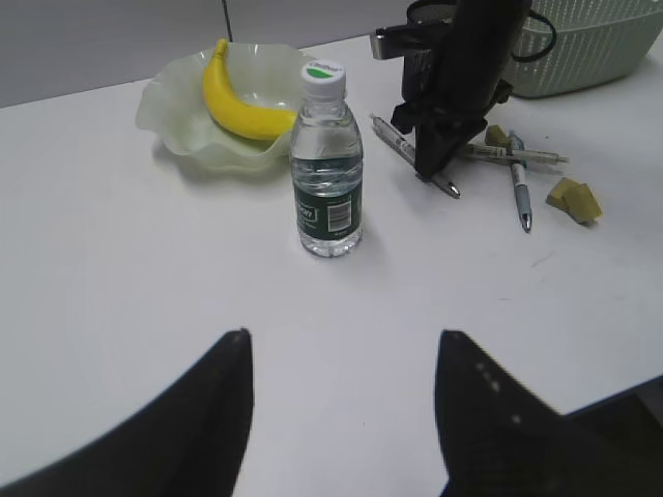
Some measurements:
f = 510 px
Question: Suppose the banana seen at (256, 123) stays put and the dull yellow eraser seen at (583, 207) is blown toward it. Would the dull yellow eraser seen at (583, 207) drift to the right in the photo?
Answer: No

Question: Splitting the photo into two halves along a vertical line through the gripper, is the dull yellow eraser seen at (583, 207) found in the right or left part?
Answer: Right

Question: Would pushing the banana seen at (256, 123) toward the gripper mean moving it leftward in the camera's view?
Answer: No

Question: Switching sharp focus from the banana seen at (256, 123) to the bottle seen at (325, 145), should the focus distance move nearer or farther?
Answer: Nearer

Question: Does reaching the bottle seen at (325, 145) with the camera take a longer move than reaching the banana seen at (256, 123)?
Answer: No

